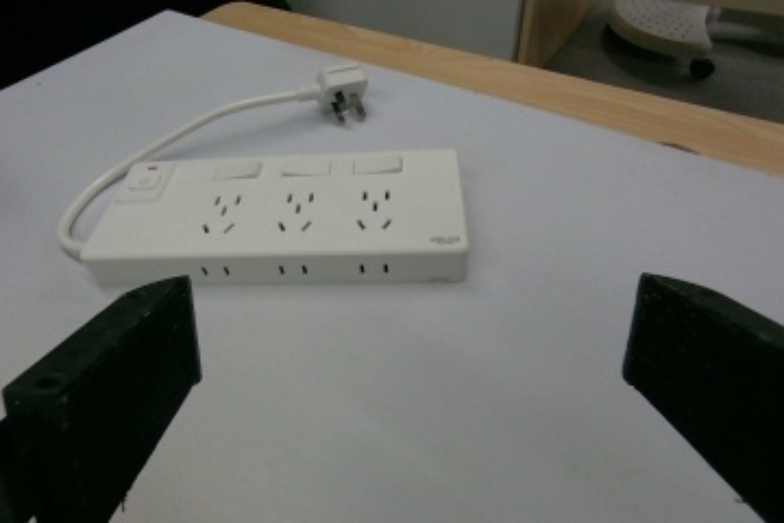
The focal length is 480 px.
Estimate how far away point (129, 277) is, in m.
0.268
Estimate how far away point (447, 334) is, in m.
0.234
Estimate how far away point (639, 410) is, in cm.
20.1
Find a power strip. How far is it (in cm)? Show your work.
Location: (316, 219)
Opposite edges: (95, 226), (465, 214)
Span in the image = √((465 - 95)² + (226 - 214)²) = 370 px
True span ≈ 21.3 cm
Depth = focal length × true span / span in the image = 480 × 21.3 / 370 = 27.6 cm
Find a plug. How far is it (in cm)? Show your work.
Location: (343, 79)
Opposite edges: (340, 66), (345, 112)
Span in the image = √((345 - 340)² + (112 - 66)²) = 46 px
True span ≈ 3.3 cm
Depth = focal length × true span / span in the image = 480 × 3.3 / 46 = 34.4 cm
